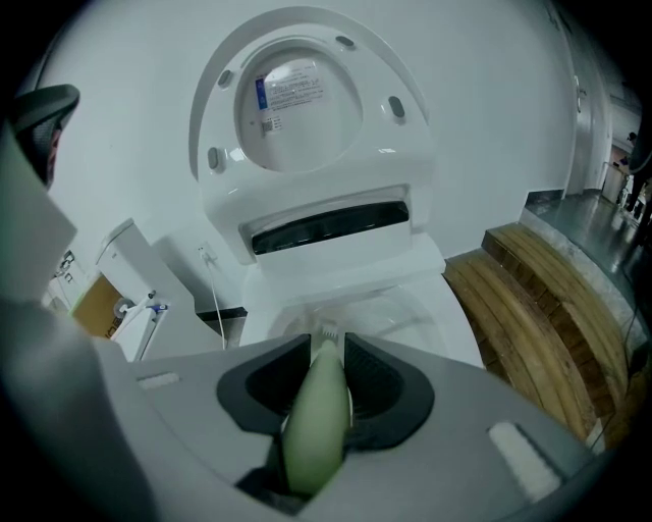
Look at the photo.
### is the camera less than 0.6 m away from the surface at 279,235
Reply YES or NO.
YES

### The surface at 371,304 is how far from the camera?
35.0 cm

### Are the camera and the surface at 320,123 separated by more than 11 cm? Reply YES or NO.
YES

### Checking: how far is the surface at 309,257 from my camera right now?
26.5 cm

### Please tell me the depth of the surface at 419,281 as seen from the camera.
25.3 cm

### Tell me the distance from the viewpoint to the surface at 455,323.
18.3 cm

